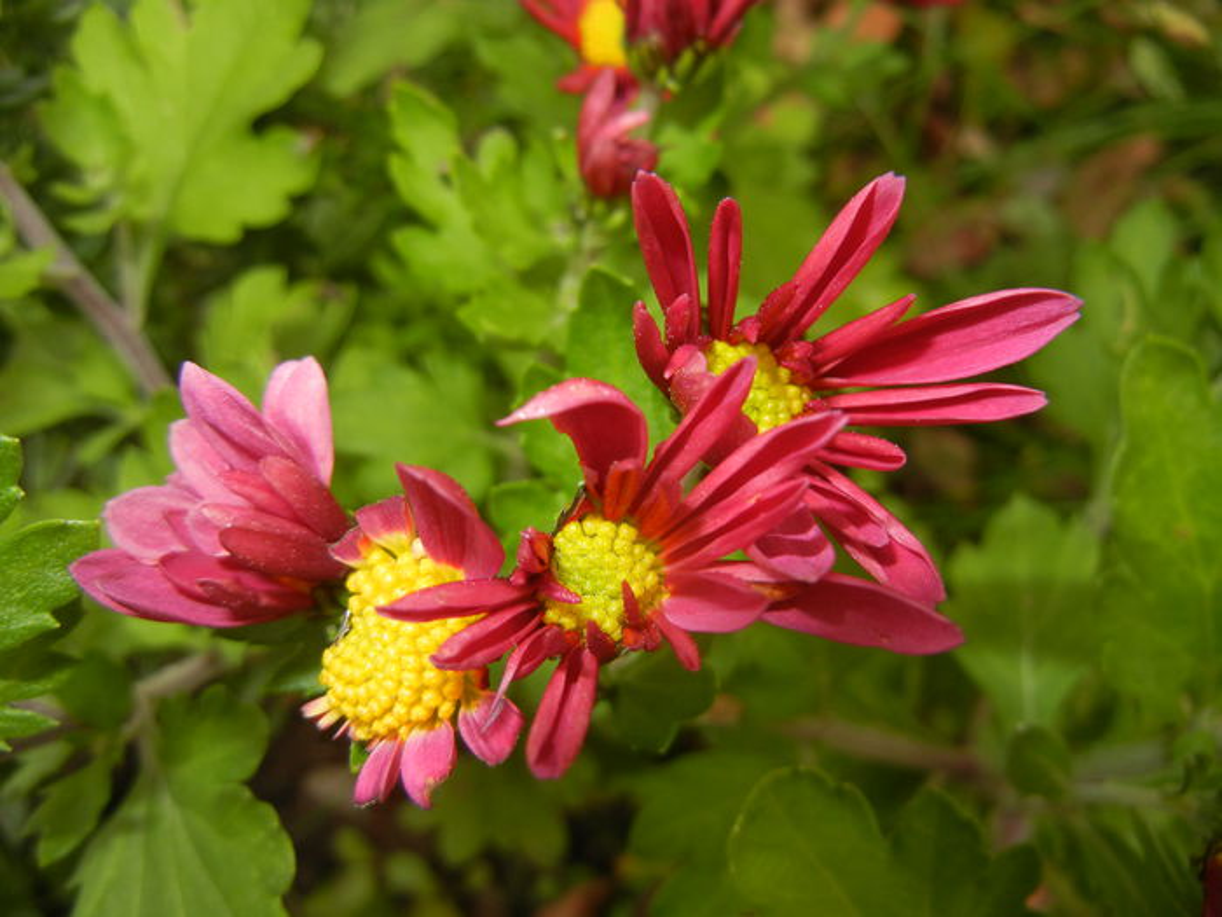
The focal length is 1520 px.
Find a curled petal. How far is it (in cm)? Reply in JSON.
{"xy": [865, 617], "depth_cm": 11.9}
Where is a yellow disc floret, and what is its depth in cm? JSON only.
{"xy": [393, 652], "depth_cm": 12.6}
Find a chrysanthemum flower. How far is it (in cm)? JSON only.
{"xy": [645, 554], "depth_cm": 12.6}
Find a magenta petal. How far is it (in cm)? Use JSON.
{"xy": [961, 339], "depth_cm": 12.8}
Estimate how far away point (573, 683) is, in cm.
12.1
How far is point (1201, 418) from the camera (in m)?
0.16
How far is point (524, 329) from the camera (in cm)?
16.7
